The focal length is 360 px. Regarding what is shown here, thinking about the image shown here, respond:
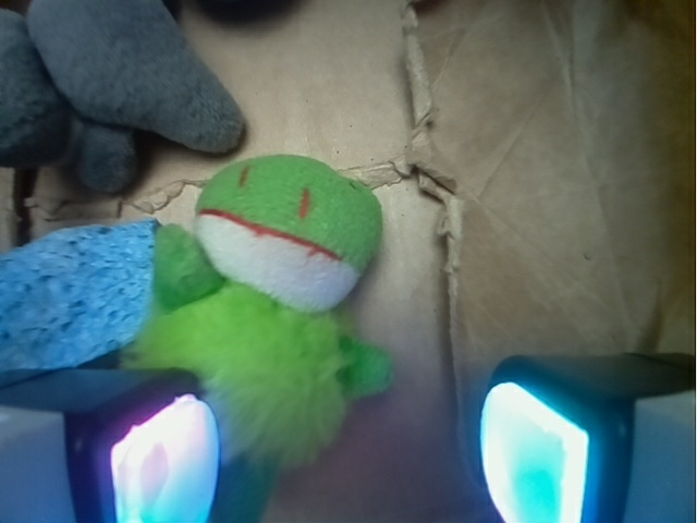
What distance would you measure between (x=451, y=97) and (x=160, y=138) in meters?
0.077

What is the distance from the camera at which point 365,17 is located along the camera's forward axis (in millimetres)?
98

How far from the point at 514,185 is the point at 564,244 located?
0.021 metres

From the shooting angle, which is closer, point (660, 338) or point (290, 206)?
point (290, 206)

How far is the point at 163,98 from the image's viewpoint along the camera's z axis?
0.241 ft

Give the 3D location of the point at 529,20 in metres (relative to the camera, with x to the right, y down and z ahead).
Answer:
(0.058, -0.072, 0.098)

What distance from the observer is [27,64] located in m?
0.060

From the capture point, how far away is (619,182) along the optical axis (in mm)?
95

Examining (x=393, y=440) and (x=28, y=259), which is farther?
(x=393, y=440)

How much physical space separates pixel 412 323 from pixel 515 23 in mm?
91

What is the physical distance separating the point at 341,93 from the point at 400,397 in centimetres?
8.1

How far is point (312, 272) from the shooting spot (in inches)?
2.67

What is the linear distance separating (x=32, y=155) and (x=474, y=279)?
0.328ft

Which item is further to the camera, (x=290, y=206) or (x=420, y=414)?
(x=420, y=414)

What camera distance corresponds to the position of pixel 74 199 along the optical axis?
0.292 ft

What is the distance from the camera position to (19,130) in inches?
2.39

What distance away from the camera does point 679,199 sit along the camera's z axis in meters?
0.088

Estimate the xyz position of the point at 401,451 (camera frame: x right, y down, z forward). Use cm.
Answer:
(1.8, 4.7, 8.9)

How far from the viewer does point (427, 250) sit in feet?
0.303

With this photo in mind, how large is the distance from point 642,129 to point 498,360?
0.077 metres

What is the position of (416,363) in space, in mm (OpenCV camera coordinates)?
(22, 24, 91)
